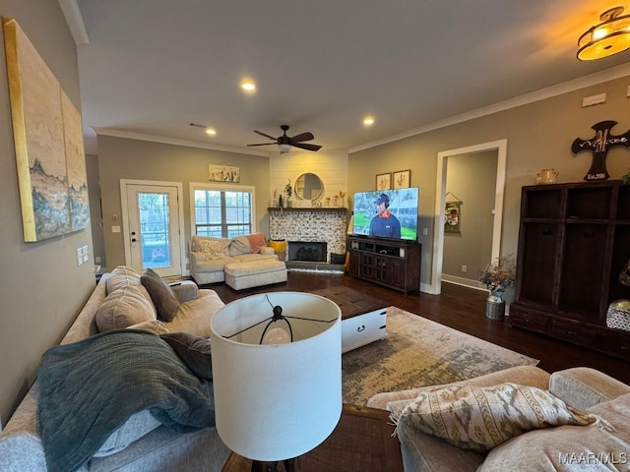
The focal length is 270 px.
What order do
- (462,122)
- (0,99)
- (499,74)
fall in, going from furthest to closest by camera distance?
(462,122)
(499,74)
(0,99)

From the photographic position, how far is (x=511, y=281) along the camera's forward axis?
350cm

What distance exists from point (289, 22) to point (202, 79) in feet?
4.53

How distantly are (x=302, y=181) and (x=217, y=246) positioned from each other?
258cm

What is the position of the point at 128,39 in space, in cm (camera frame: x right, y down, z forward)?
(-161, -170, 229)

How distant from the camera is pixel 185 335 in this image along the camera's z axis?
4.28 ft

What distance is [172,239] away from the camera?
559 centimetres

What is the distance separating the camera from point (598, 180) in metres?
2.76

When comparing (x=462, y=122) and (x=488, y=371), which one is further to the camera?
(x=462, y=122)

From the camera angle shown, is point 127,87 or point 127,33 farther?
point 127,87

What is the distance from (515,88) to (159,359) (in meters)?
4.30

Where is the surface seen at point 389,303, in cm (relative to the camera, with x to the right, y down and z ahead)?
(115, 104, 409)

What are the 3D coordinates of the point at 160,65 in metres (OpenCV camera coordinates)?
(-1.56, -1.73, 2.69)

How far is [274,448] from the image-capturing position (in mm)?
567

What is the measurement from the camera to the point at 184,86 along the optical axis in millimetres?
3119

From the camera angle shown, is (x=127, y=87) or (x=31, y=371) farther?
(x=127, y=87)

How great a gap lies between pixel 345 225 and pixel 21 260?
554cm

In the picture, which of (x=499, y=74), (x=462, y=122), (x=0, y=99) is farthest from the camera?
(x=462, y=122)

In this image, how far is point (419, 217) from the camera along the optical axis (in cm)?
477

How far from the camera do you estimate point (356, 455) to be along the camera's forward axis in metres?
0.87

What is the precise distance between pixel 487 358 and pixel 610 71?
317 centimetres

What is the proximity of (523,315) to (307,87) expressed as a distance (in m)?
3.69

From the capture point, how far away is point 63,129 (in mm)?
1604
